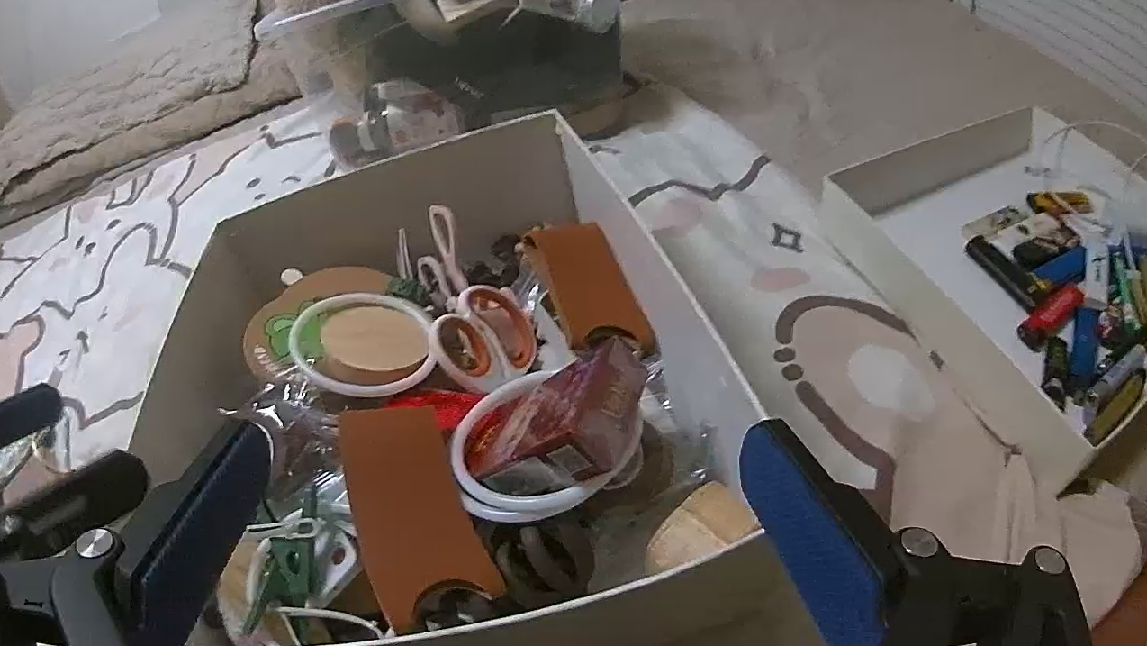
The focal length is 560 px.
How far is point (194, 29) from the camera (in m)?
0.92
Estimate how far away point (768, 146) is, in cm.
47.3
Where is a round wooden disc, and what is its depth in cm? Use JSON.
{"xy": [370, 344], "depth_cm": 29.7}
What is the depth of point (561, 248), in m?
0.33
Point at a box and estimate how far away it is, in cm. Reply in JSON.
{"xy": [896, 214], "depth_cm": 36.2}
